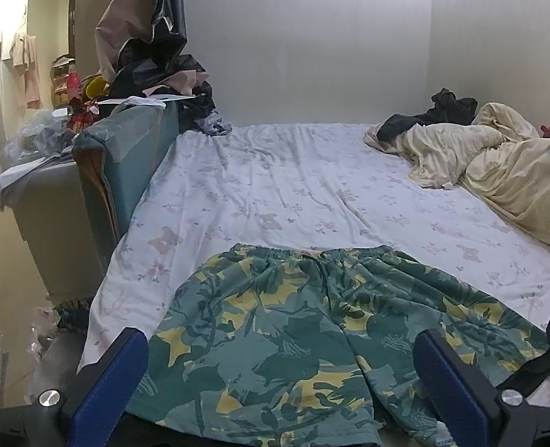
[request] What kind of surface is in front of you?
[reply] It is a bed covered with a pale, patterned sheet.
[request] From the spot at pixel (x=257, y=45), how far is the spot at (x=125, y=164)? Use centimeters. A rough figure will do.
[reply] 127 cm
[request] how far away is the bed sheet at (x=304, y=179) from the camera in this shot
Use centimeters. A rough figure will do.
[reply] About 88 cm from the camera.
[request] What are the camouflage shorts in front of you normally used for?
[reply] Wearing on the lower body
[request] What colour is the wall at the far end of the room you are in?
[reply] The far wall is a pale grey or off-white.
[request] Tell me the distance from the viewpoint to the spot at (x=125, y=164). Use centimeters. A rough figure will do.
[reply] Approximately 54 cm.
